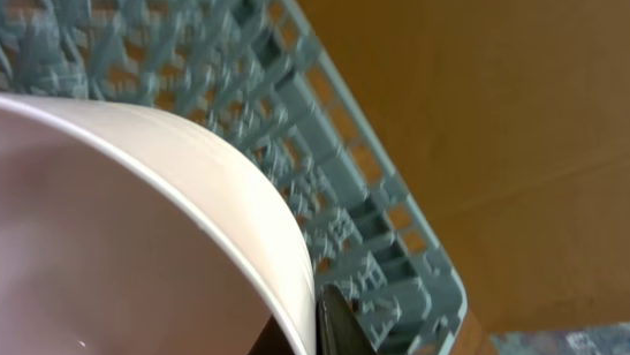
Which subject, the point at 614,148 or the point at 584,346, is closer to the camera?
the point at 614,148

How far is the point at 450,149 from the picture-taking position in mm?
500

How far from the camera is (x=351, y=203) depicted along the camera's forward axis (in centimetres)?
44.1

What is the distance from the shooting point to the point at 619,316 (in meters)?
0.472

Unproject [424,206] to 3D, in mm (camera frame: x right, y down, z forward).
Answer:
(161, 43, 551)

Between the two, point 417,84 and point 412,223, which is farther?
point 417,84

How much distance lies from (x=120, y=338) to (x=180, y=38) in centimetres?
33.0

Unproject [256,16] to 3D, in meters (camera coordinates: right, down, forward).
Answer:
(-0.067, -0.183, 0.419)

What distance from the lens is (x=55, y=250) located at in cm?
11.4

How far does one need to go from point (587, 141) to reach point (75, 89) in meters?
0.515

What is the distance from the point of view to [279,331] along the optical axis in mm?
68

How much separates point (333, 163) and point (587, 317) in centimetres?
39.5

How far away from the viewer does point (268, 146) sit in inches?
15.97

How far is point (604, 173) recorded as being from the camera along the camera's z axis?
0.416 m

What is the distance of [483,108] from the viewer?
0.459 meters

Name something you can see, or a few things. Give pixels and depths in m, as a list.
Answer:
- rack (339, 205): 0.438 m

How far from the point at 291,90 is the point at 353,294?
234mm

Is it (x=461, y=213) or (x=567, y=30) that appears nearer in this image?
(x=567, y=30)
